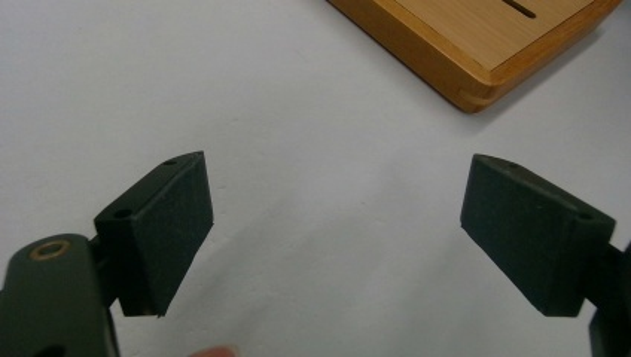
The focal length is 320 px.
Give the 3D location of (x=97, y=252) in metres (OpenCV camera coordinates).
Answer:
(-0.047, 0.016, 0.068)

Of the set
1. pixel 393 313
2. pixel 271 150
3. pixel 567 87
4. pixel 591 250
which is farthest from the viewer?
pixel 567 87

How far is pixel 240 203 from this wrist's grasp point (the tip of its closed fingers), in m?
0.045

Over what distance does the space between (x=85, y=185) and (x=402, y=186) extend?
5.22 inches

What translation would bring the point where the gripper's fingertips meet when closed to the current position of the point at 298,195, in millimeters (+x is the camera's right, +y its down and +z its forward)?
(-12, 12, 27)

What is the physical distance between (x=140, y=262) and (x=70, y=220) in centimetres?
8.2

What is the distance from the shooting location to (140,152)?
0.141 metres

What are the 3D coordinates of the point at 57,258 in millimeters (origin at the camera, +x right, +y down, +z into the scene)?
(-51, 16, 63)

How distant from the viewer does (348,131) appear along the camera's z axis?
0.151 metres

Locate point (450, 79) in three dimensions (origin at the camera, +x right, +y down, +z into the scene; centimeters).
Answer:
(6.3, -4.6, 15.0)

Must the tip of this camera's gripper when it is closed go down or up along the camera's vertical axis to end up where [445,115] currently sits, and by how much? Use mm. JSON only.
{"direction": "up", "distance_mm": 27}

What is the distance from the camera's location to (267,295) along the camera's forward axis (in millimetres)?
116

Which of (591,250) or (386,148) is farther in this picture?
(386,148)

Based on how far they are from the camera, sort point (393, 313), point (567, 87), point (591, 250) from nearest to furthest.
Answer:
point (591, 250) → point (393, 313) → point (567, 87)

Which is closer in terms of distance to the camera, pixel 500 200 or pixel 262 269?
pixel 500 200

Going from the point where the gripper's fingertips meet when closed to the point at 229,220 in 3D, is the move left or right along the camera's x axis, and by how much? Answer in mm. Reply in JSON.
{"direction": "left", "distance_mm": 39}

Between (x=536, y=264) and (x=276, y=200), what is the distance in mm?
90

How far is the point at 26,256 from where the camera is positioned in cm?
6.3

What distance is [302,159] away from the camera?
0.467ft

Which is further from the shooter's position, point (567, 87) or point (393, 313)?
point (567, 87)

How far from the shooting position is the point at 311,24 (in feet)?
0.603

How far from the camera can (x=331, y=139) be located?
14.8 cm

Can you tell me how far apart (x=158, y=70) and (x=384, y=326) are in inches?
6.19

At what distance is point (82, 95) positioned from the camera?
15.3cm

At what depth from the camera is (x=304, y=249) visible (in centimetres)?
12.4

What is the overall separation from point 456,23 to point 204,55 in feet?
0.419

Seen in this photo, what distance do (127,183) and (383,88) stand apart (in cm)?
12.6
